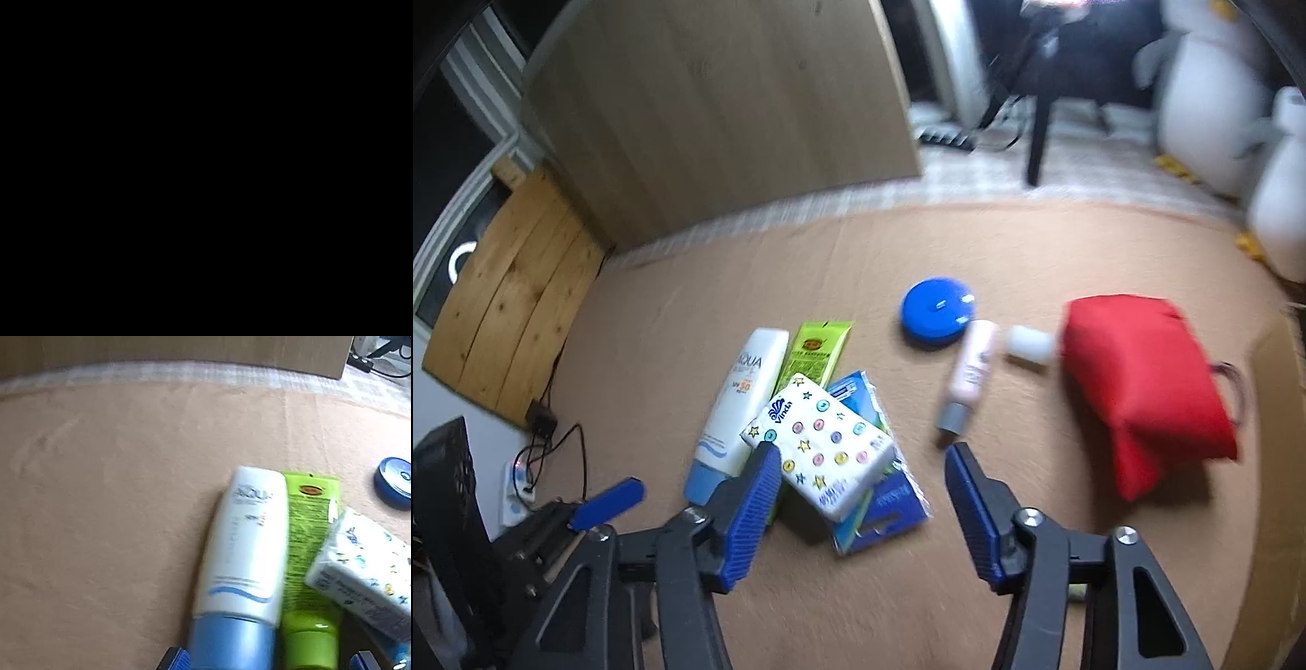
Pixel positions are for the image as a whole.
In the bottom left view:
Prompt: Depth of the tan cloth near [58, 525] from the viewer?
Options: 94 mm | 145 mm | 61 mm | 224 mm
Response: 224 mm

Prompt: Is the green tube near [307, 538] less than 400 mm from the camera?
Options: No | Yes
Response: Yes

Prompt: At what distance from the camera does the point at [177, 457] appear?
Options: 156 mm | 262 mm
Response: 262 mm

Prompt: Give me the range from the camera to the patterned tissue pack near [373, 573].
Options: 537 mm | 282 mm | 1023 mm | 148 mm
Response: 148 mm

